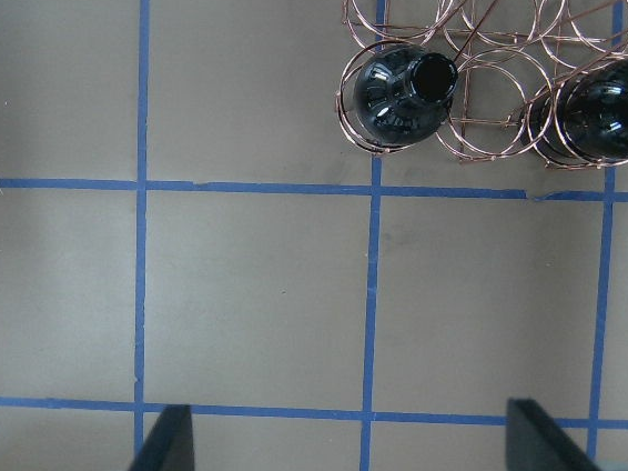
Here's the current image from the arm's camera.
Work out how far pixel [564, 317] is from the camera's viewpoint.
approx. 0.534 m

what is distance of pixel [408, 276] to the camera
approx. 0.534 m

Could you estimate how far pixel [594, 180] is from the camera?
approx. 0.520 m

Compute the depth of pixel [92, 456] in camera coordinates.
approx. 0.563 m

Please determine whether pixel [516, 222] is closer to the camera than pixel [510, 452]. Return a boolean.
false

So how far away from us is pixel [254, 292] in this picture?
approx. 0.540 m

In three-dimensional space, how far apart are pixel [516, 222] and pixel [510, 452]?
approx. 0.417 m

